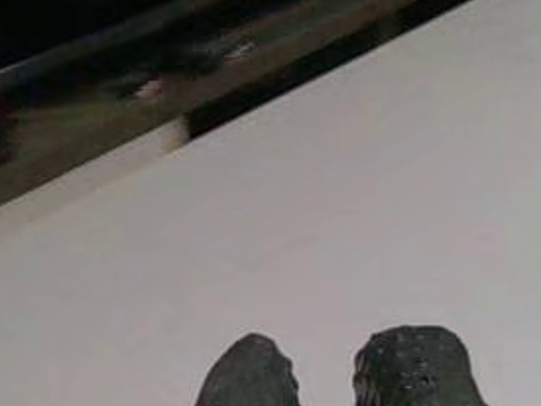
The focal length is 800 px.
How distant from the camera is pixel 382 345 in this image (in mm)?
92

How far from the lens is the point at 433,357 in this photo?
87 millimetres

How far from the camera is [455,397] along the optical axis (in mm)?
79

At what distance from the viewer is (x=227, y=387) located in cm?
8.3

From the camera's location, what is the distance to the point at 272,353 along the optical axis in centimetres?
9.3

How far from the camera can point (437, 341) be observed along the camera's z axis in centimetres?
9.1
